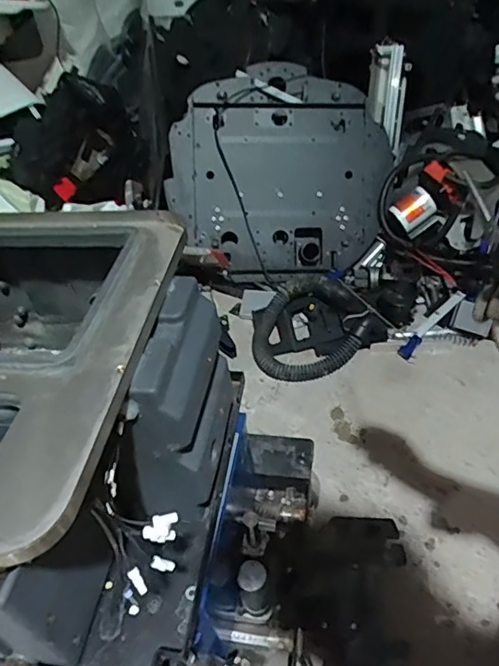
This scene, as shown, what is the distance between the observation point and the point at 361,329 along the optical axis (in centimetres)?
114.4

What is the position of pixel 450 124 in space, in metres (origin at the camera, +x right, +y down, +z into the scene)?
(0.459, -0.475, 1.196)

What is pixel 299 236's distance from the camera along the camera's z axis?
125.7 centimetres

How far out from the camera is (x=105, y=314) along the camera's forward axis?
463 mm

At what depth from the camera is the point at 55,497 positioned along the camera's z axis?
13.63 inches

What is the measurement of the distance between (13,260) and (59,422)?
336 mm

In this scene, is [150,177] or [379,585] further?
[150,177]

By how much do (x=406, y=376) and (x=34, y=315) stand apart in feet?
2.49

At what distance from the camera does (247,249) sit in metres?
1.26

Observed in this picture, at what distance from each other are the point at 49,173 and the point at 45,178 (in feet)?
0.06

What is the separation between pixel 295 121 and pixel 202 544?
956 millimetres

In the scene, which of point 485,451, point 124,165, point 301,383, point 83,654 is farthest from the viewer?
point 124,165

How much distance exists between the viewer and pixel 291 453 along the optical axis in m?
0.84

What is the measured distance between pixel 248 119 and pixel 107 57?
3.233ft

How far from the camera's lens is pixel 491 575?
84.4 cm

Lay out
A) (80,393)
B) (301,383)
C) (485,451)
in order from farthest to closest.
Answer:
1. (301,383)
2. (485,451)
3. (80,393)

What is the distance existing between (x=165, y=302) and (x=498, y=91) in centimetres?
99.5

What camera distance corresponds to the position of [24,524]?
334mm

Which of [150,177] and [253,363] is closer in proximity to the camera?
[253,363]

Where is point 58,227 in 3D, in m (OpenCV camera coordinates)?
(-0.210, -0.116, 0.577)

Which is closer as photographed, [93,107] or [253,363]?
[253,363]

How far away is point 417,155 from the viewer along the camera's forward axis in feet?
3.98

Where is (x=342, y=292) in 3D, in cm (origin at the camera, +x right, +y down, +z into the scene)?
(20.1, -8.7, 113.1)
